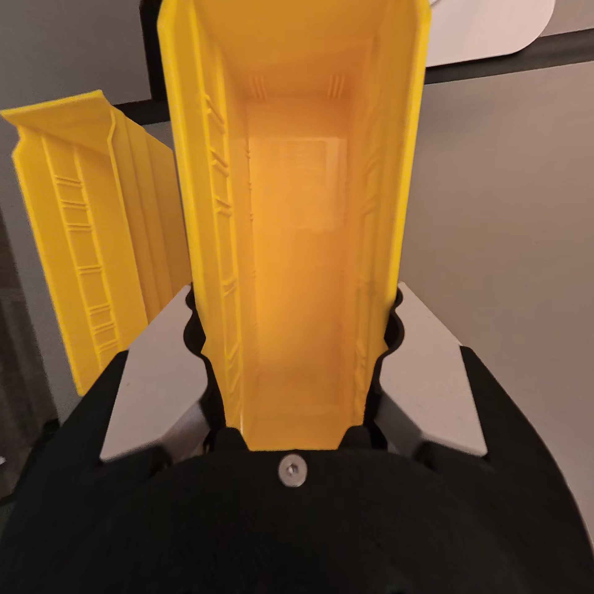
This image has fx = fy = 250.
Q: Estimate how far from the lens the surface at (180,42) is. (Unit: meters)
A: roughly 0.106 meters
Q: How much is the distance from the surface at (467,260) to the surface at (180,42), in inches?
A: roughly 11.4 inches
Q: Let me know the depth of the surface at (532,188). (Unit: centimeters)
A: roughly 24.2 centimeters
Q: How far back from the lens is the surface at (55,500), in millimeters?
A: roughly 49 millimeters
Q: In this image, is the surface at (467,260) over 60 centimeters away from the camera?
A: no
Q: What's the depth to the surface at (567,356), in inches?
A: roughly 10.5 inches
